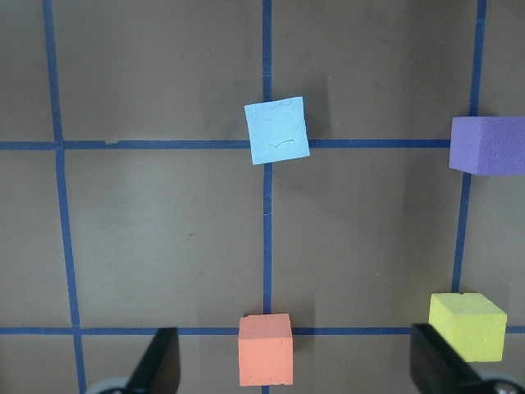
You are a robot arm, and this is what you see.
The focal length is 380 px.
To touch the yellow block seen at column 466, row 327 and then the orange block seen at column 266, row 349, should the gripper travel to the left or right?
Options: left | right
left
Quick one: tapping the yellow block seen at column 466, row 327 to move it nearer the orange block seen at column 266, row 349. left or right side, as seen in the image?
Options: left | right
right
